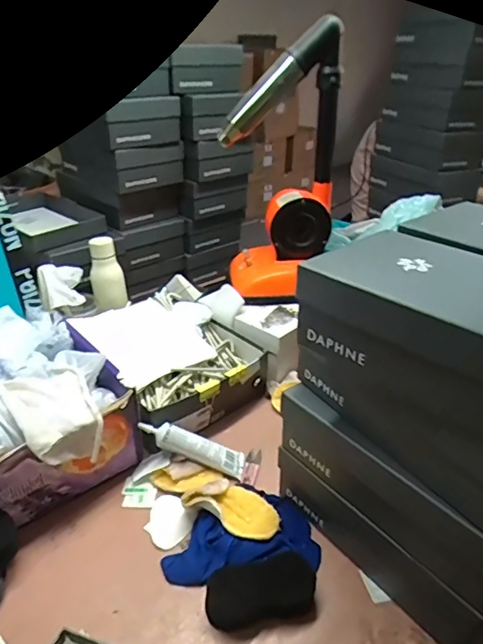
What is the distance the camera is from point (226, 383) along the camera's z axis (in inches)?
31.76

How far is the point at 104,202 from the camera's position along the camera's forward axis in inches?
44.05

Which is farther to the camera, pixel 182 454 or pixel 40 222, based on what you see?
pixel 40 222

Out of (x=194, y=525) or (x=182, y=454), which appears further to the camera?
(x=182, y=454)

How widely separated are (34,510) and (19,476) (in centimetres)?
6.9

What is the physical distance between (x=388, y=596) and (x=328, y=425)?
22.3 centimetres

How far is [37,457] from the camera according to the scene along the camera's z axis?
613mm

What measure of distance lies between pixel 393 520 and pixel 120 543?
35.7cm

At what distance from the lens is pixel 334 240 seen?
4.080 feet

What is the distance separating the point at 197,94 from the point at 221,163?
0.166m

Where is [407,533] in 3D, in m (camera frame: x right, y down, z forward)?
(0.177, 0.226, 0.516)

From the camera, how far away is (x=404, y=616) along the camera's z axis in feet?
1.856

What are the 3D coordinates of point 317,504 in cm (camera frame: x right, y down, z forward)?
(10.2, 24.2, 64.6)

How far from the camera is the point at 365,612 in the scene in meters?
0.567

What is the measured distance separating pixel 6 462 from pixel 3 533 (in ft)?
0.287

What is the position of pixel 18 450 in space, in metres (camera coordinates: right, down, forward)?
(-0.278, 0.161, 0.605)

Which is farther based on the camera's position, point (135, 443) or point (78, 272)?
point (78, 272)

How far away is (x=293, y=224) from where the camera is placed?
919 mm

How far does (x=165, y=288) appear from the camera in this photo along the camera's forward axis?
3.829ft

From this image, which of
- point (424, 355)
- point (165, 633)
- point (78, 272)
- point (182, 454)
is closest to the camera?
point (424, 355)

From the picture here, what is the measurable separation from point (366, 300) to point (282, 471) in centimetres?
34.8

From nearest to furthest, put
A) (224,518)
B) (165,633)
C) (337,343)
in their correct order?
(337,343), (165,633), (224,518)

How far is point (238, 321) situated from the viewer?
0.939 meters
